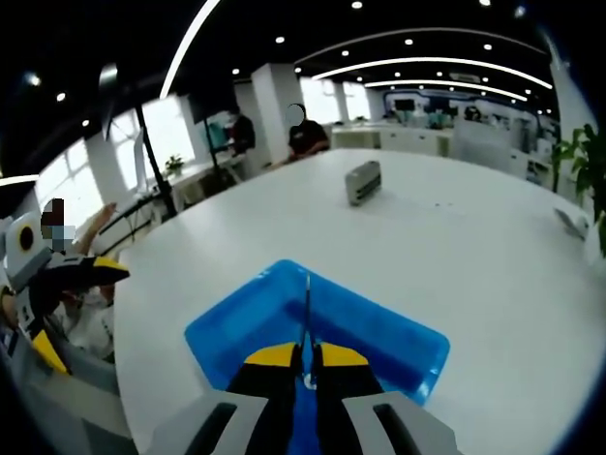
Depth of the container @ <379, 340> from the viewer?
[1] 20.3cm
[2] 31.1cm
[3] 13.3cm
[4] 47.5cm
[3] 13.3cm
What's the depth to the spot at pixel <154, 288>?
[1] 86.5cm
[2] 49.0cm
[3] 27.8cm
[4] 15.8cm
[3] 27.8cm
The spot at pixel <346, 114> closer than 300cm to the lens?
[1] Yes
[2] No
[2] No
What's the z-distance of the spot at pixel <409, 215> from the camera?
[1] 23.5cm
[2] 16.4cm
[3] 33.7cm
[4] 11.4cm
[3] 33.7cm
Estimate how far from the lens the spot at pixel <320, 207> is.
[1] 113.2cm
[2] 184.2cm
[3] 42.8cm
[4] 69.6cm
[3] 42.8cm
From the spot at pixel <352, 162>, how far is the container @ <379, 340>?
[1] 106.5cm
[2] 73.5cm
[2] 73.5cm
